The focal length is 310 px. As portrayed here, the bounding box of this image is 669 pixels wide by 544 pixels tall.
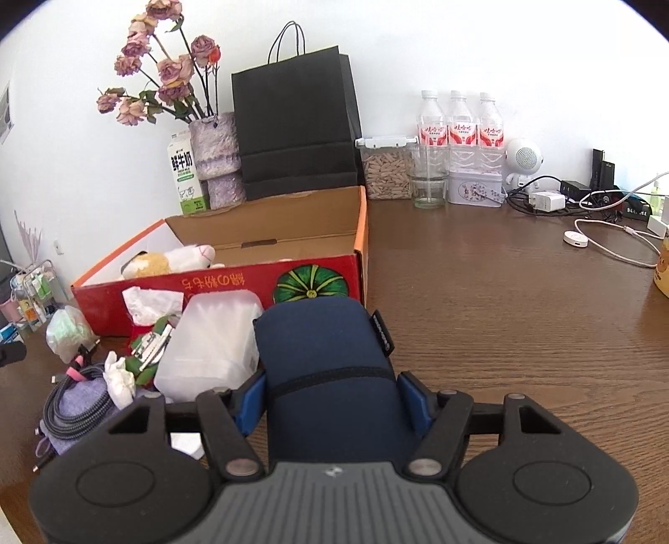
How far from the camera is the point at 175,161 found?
0.658 meters

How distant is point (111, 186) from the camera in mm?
867

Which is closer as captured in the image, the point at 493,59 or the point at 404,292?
the point at 404,292

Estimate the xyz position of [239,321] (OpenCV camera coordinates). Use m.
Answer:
(-0.065, 0.013, 0.207)

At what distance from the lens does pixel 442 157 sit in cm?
52.0

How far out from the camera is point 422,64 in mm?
500

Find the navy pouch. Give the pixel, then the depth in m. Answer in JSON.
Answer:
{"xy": [330, 360], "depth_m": 0.122}

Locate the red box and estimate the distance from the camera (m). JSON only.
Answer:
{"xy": [254, 278], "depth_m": 0.229}

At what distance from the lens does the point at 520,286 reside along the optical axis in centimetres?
28.1

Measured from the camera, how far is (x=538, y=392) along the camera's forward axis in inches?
6.80

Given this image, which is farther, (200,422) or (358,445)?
(358,445)

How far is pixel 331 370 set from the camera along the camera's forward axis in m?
0.119

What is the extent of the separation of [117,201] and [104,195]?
87 mm

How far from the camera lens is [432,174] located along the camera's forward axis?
0.520 metres

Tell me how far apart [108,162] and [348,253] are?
40.77 inches

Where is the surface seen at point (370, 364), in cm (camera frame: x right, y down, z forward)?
(1.4, 2.5, 12.3)

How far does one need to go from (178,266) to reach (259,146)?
407mm

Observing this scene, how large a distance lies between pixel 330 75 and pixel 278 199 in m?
0.291

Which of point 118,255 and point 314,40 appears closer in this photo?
point 118,255
